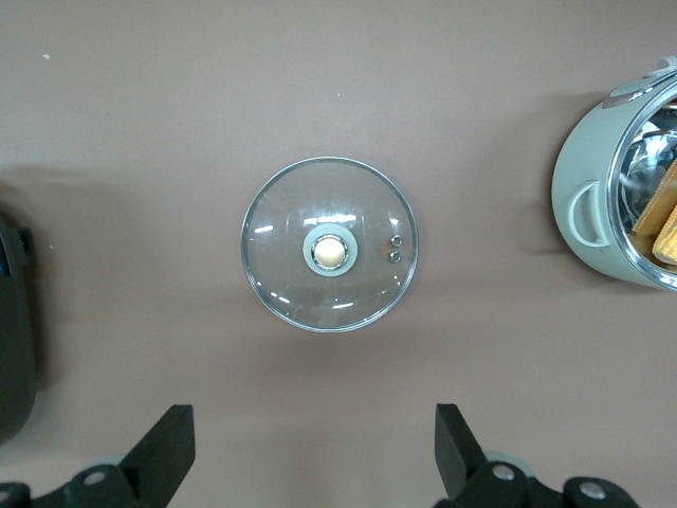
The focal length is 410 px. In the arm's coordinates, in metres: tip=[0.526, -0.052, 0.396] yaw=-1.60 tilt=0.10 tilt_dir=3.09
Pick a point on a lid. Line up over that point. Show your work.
Lid: at (330, 237)
Going straight down, the gripper lands at: (334, 255)
Error right in the image: about -0.005 m
Error up in the image: about 0.022 m
Image right, in the arm's axes = (cos(yaw), sin(yaw)) = (cos(-1.60), sin(-1.60)) = (-0.029, -1.000)
Image up, in the arm's axes = (-sin(yaw), cos(yaw)) = (1.000, -0.029)
Move = error right * image right + error up * image up = -0.005 * (-0.029, -1.000) + 0.022 * (1.000, -0.029) = (0.022, 0.004) m
Target = tip + move = (0.526, -0.052) + (0.022, 0.004) = (0.548, -0.048) m
Distance to move = sqrt(0.022^2 + 0.004^2) = 0.022 m
Lined up already (within 0.02 m)? 0.022 >= 0.02, so no
